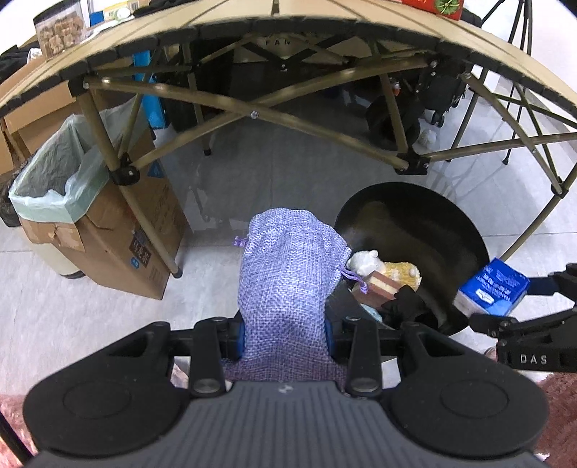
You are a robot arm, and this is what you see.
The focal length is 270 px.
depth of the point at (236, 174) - 74 centimeters
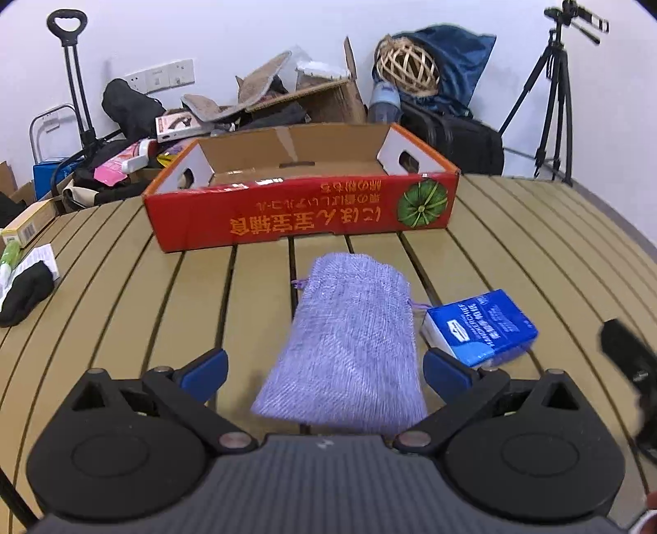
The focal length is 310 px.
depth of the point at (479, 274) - 27 centimeters
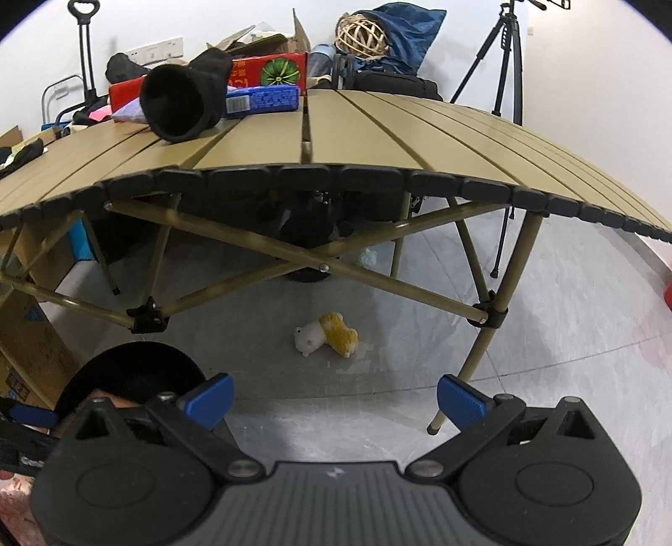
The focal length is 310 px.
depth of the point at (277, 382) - 61 centimeters
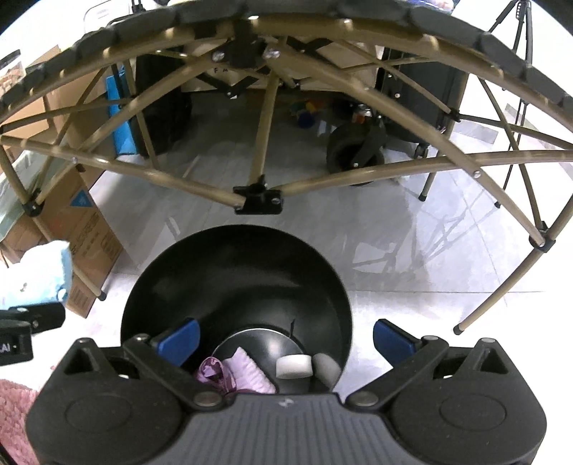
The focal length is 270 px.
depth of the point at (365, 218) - 67 centimeters
